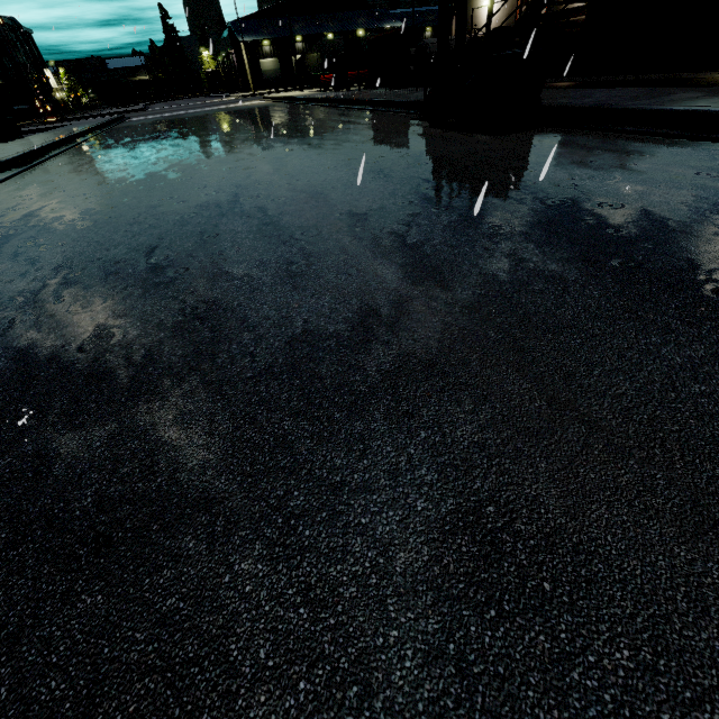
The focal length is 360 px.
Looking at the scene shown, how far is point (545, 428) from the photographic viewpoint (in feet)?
4.69

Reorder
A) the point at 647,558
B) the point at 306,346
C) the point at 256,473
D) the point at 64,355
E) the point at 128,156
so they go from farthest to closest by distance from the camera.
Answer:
the point at 128,156 > the point at 64,355 > the point at 306,346 > the point at 256,473 > the point at 647,558

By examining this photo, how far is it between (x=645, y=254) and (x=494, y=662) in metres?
2.71

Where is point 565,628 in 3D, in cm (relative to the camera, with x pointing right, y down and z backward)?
(54, 70, -93)

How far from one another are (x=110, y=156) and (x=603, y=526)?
13.3 m

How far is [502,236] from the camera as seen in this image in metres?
2.96

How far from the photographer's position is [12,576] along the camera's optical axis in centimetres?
118

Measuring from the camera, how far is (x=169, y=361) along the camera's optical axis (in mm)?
2047

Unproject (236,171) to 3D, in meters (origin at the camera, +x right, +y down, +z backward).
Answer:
(-2.19, -3.36, -6.41)

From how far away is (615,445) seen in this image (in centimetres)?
134

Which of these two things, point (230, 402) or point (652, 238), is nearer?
point (230, 402)

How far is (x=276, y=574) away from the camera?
1105mm

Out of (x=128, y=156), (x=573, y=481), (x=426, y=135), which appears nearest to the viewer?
(x=573, y=481)

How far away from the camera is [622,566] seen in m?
1.03

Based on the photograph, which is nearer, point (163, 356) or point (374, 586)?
point (374, 586)

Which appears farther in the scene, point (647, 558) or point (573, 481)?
point (573, 481)

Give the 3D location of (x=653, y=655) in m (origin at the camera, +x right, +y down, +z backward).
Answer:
(0.72, 0.72, -0.88)

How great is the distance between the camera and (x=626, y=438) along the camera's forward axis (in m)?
1.36

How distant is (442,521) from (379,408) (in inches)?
22.0

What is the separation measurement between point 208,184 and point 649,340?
20.2 ft

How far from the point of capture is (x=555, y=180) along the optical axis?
4.05 m

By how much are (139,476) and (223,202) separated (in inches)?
168

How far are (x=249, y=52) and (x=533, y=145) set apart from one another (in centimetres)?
6552
